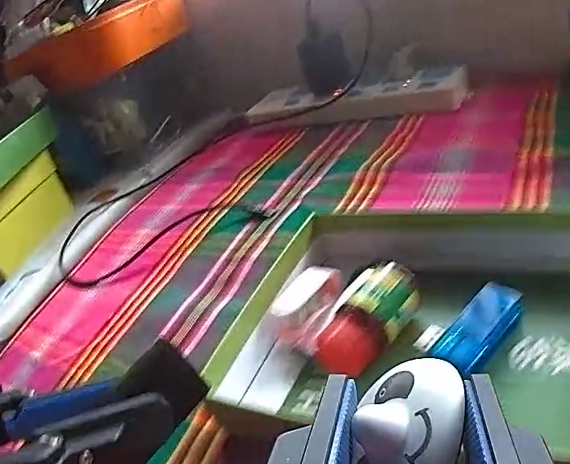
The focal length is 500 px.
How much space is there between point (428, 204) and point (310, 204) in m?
0.099

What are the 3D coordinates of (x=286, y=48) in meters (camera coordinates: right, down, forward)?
(-0.007, -0.250, 0.651)

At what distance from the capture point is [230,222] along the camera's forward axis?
1.408ft

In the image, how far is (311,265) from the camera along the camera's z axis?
319 mm

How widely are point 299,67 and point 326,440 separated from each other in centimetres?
62.4

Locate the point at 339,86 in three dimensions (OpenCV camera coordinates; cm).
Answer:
(5.8, -16.7, 55.6)

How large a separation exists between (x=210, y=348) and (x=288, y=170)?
22.3cm

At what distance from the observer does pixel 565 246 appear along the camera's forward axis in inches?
9.50

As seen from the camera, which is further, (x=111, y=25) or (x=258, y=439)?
(x=111, y=25)

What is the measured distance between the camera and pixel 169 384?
17.0 centimetres

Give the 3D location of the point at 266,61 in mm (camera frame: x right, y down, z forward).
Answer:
(-33, -240, 677)

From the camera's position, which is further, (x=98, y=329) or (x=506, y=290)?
(x=98, y=329)

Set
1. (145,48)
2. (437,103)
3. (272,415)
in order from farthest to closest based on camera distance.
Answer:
(145,48) > (437,103) > (272,415)

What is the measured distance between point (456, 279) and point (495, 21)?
37.4cm

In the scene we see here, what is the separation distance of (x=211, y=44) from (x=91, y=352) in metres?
0.508

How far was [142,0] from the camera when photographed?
595 mm

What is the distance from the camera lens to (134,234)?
0.485 meters

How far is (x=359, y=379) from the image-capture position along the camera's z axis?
23.6 cm

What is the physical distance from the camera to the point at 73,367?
0.345 m

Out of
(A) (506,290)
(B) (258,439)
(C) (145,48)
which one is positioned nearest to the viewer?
(B) (258,439)

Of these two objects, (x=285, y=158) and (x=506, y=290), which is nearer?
(x=506, y=290)

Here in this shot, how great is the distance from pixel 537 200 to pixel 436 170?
0.094 metres

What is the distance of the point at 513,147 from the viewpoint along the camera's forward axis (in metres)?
0.374
